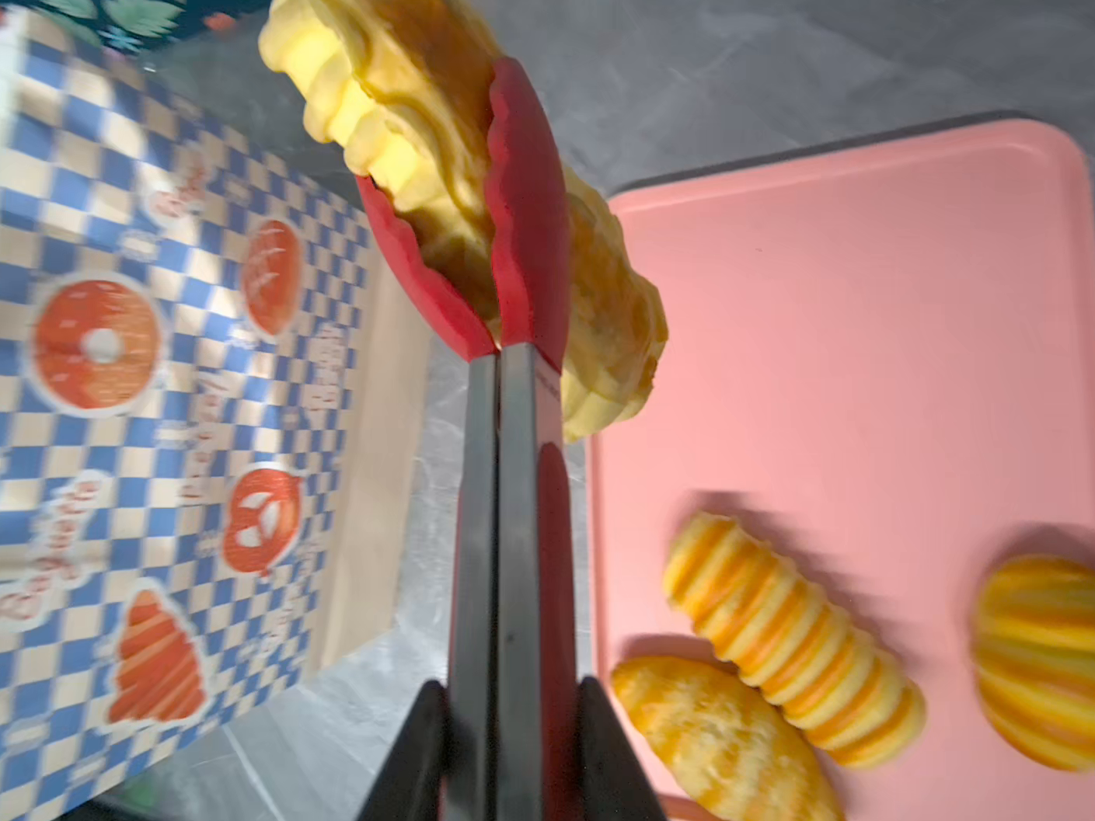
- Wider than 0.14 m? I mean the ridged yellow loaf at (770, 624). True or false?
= False.
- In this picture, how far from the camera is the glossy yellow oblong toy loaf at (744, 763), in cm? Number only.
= 28.1
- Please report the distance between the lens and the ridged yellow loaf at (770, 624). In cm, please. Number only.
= 28.6
